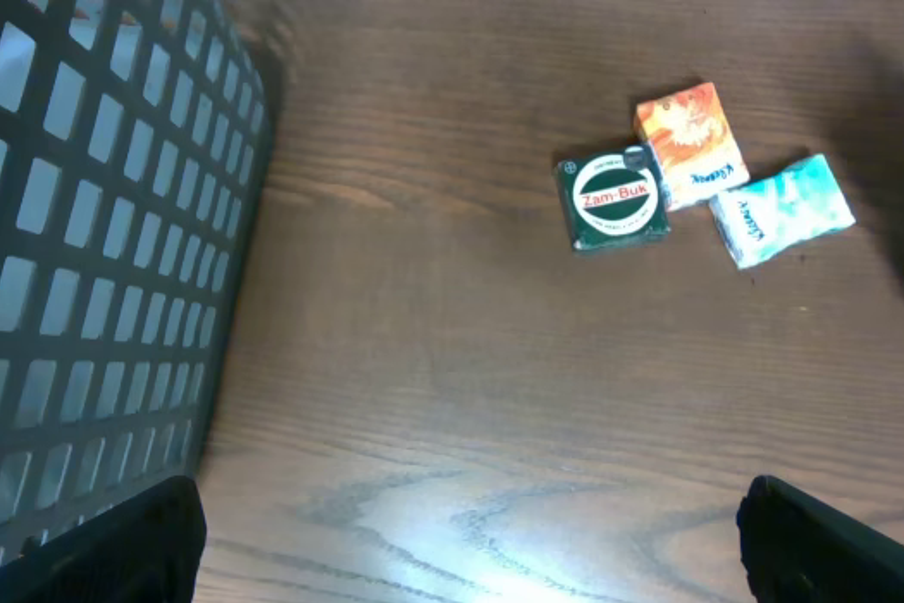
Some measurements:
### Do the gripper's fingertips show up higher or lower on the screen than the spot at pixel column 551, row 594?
higher

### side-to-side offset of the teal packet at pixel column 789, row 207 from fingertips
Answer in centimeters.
right: 20.6

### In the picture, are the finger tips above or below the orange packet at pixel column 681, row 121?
below

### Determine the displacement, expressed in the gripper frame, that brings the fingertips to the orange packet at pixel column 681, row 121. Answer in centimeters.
right: 14.3 / up: 2.2 / forward: 31.9

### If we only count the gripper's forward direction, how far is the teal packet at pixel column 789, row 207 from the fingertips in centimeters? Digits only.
27.7

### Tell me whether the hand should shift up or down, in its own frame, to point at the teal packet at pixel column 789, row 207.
down

